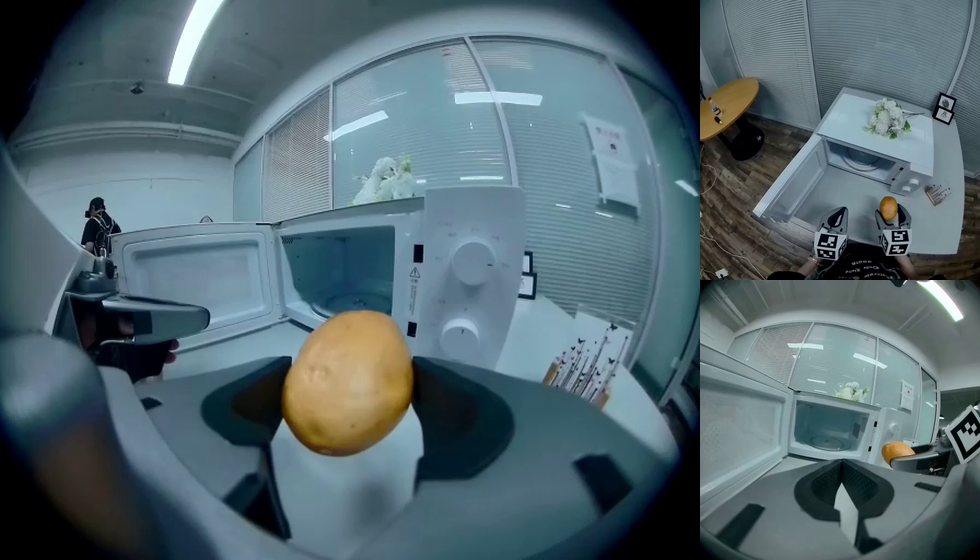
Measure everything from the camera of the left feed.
Pick the nearer of the fruit at (349, 382) and pixel (304, 270). Return JSON.
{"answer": "fruit at (349, 382)"}
What distance is pixel (224, 193) from the camera at, in centimeters? Return JSON.
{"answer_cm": 214.1}
I'm checking: pixel (270, 280) further than 80 cm from the camera? Return JSON.
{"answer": false}
Depth to pixel (320, 160), please. In centimeters, please. Return JSON.
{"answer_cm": 111.4}
So how far away from us is pixel (335, 201) in this picture, in centimeters? Return JSON.
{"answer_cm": 110.7}
Camera-to-pixel (405, 154) range, in centimeters? Return JSON.
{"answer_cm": 76.6}
